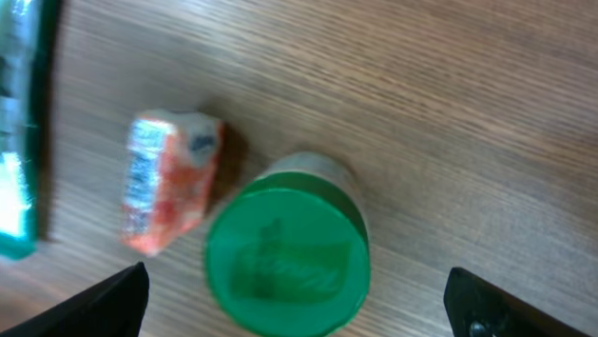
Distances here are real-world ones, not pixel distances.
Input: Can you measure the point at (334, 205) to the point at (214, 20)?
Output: 0.141 metres
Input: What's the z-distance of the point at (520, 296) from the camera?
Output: 0.190 metres
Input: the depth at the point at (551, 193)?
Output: 0.175 metres
